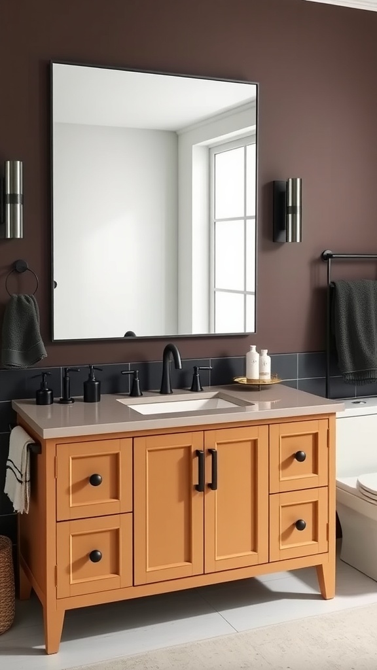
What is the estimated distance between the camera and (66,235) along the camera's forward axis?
2.93 meters

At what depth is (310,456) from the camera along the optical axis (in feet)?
9.21

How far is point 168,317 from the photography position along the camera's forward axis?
3117 mm

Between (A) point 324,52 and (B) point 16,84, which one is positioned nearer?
(B) point 16,84

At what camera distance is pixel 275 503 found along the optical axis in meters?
2.75

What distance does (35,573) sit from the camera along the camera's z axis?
2.67 m

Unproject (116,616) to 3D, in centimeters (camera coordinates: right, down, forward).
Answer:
(-26, 102, 274)

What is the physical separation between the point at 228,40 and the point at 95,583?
2.21 m

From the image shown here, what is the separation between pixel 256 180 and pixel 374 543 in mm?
1577

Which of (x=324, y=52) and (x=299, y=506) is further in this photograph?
(x=324, y=52)

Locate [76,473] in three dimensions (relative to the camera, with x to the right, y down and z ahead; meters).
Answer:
(-0.36, 0.45, 2.46)

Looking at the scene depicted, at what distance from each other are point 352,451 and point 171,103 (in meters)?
1.64

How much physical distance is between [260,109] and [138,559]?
1.92 meters

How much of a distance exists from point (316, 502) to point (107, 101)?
68.4 inches

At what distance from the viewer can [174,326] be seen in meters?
3.13

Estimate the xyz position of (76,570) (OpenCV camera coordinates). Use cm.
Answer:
(-37, 77, 248)

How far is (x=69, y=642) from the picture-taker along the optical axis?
255cm

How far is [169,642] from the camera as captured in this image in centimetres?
256

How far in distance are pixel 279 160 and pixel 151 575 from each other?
5.96 feet

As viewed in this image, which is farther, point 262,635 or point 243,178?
point 243,178

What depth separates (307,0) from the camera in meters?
3.31
